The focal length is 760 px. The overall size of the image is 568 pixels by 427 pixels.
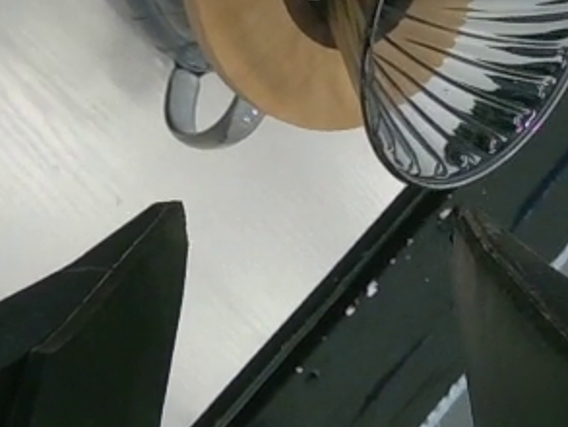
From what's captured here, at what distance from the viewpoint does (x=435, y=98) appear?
25.5 cm

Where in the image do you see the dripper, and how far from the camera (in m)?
[485, 47], 0.260 m

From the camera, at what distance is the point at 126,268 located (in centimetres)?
10.5

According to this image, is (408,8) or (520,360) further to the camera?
(408,8)

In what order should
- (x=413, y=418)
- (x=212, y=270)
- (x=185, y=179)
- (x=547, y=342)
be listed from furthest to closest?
(x=413, y=418) → (x=212, y=270) → (x=185, y=179) → (x=547, y=342)

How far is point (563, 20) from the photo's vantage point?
9.73 inches

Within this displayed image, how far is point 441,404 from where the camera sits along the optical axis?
52.1cm

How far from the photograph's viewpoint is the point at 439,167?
0.237 m

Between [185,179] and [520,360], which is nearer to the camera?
[520,360]

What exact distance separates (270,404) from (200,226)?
0.409 ft

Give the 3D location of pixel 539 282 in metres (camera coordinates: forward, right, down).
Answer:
(0.099, 0.033, 0.009)

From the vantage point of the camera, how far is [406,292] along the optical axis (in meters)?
0.474

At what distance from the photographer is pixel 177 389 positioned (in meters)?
0.414

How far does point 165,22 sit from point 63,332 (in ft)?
0.777

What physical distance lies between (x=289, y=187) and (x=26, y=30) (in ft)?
0.521

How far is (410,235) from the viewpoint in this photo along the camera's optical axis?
46.5 centimetres

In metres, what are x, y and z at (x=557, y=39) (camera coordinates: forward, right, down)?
(0.249, 0.093, -0.059)

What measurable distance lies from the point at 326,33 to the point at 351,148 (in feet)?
0.538
